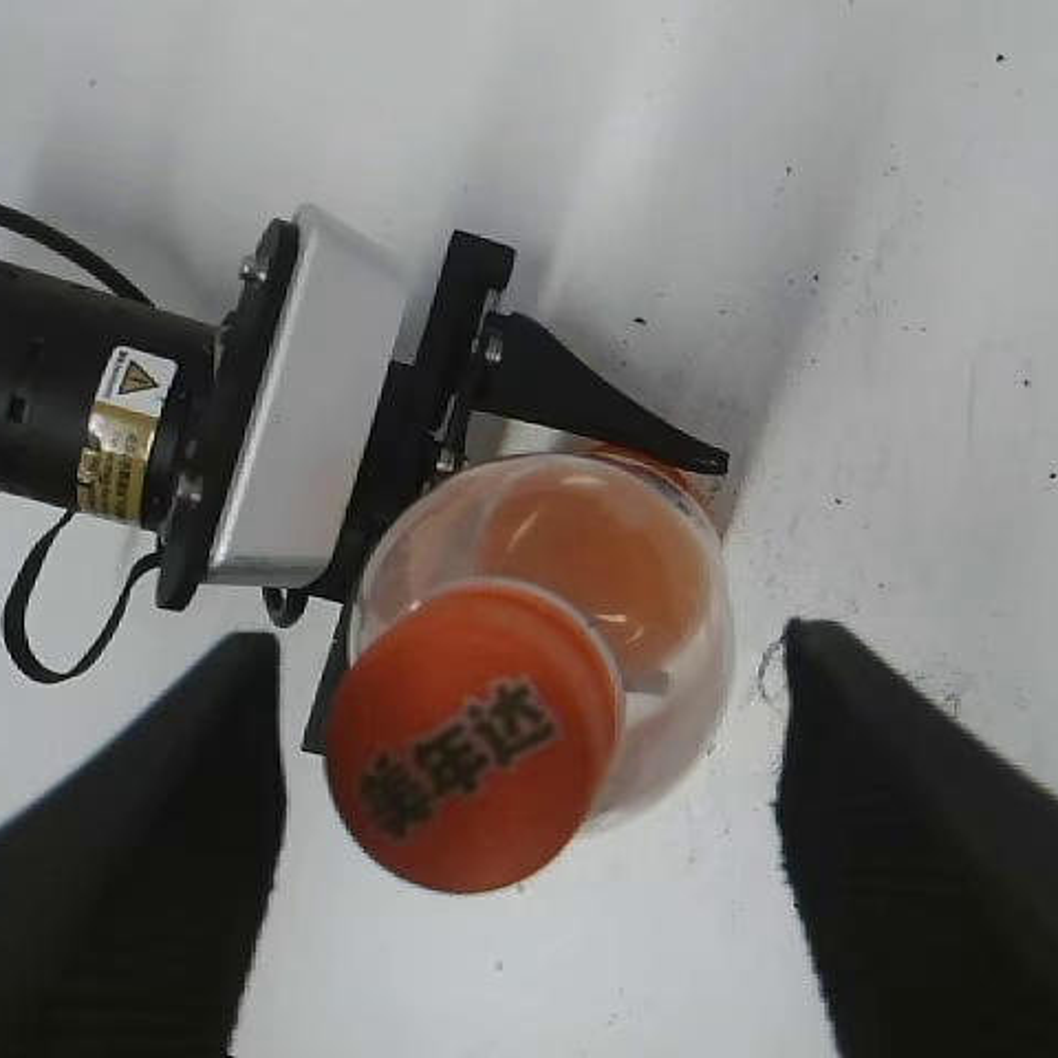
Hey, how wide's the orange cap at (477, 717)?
3.3 centimeters.

